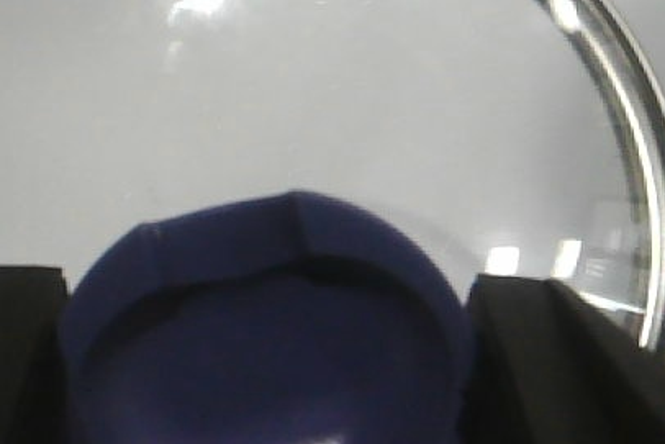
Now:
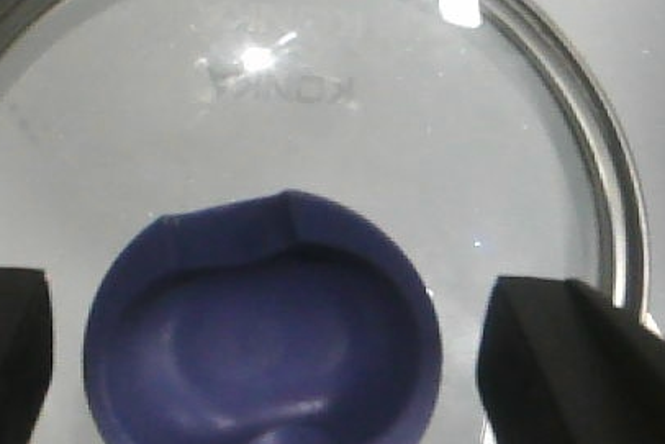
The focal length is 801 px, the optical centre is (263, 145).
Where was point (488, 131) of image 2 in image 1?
[438, 216]
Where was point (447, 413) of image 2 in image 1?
hidden
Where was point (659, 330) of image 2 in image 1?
hidden
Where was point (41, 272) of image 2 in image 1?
on the gripper
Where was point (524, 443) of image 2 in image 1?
on the gripper
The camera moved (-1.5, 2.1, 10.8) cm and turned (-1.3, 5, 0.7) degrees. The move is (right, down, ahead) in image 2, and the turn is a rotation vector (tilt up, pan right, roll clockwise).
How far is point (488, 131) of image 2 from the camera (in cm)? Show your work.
Same point in image 1: (438, 216)
Lens distortion: small
With the camera's turn undone = (438, 216) rotated by (1.3, -5, -0.7) degrees = (366, 195)
Shift in x = 366 - 488 = -122 px
Pixels from centre = 366 - 263 = 103 px
Depth = (focal length · move right - pixels from centre · move ahead) / shift = (801 · (-1.5) - 103 · 10.8) / (-122) = (-1201.5 - 1112.4) / (-122) = -2313.9 / (-122) = 19.0 cm
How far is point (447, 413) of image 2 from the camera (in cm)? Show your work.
Same point in image 1: hidden, so can't triangulate
Depth ≈ 19.7 cm
